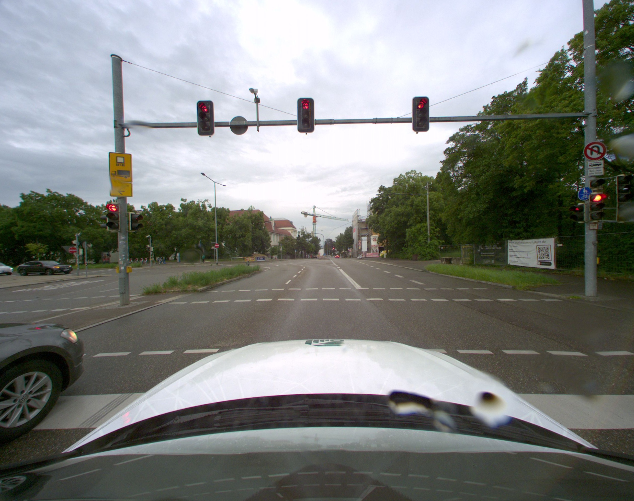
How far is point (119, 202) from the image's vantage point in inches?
2296

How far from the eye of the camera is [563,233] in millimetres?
15758

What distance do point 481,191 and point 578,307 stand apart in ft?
34.6

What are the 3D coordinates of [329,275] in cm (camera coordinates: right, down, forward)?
(52, 166, 1524)

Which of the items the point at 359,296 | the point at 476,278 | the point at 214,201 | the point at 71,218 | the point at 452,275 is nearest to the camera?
the point at 359,296

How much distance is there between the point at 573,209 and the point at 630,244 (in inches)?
221

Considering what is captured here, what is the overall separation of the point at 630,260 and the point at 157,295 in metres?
20.0

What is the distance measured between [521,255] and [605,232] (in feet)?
15.2

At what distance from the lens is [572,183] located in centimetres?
1023

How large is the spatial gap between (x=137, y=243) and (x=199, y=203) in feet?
46.6

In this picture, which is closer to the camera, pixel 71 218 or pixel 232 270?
pixel 232 270

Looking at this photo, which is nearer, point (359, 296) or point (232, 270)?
point (359, 296)

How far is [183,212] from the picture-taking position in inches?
2330

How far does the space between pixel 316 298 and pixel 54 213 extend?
2213 inches

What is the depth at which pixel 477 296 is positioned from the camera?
8134 mm

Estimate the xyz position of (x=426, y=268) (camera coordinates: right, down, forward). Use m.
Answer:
(7.96, 1.48, 17.93)

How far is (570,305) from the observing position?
6592mm

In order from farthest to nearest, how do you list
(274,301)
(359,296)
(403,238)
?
1. (403,238)
2. (359,296)
3. (274,301)

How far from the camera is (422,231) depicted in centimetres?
3458

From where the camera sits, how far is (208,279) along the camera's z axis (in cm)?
1094

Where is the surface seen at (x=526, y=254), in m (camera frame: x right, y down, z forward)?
(13.20, 0.32, 15.27)

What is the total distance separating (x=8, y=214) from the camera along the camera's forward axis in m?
42.1
